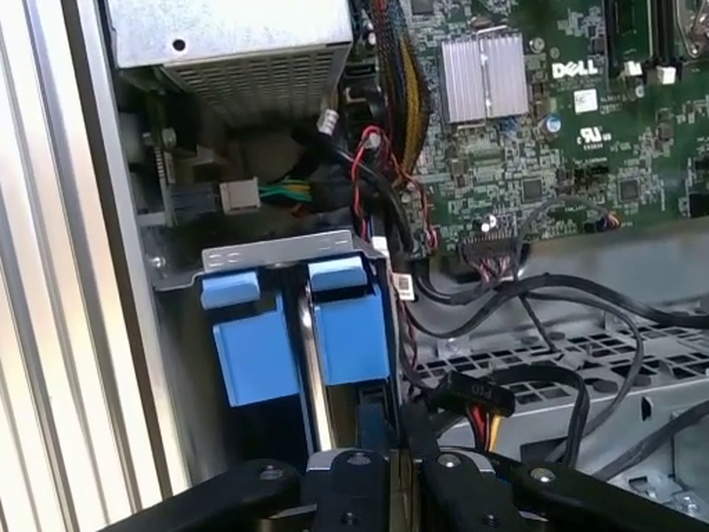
How far away from the viewer does the spot at (395, 279) sit? No need to be exact.
27 cm
How far away from the viewer does the spot at (420, 338) sit? No need to be exact.
32 cm
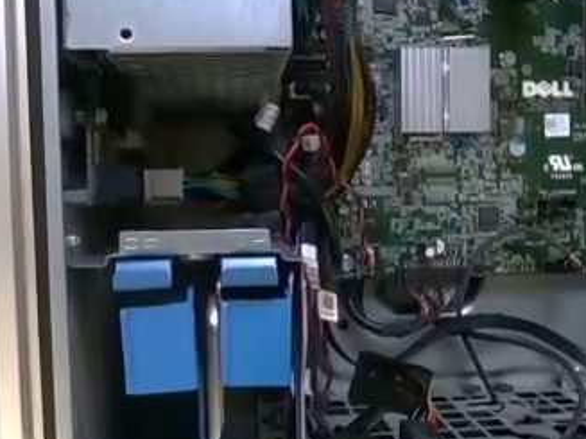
How far away from the viewer does the spot at (300, 378) sit? No need to be exact.
22 cm
How far away from the viewer does the spot at (547, 292) sit? No need to be exact.
37 cm
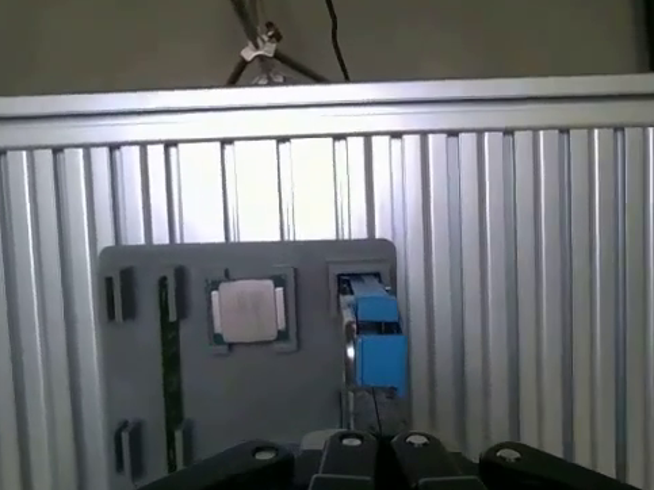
How far away from the viewer does the spot at (16, 443) sit? No need to be exact.
38 cm
How far away from the viewer does the spot at (595, 133) sit? No need to be exact.
38 cm
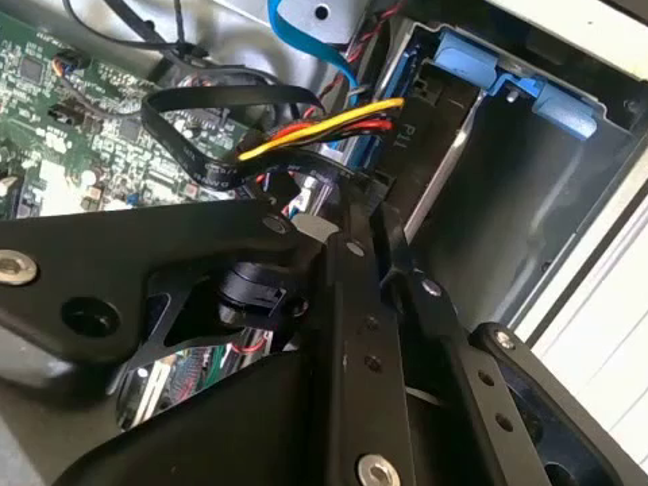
How far away from the viewer does the spot at (177, 7) sit? No need to be exact.
27 cm
How far away from the viewer does the spot at (73, 348) sit? No need to be exact.
7 cm
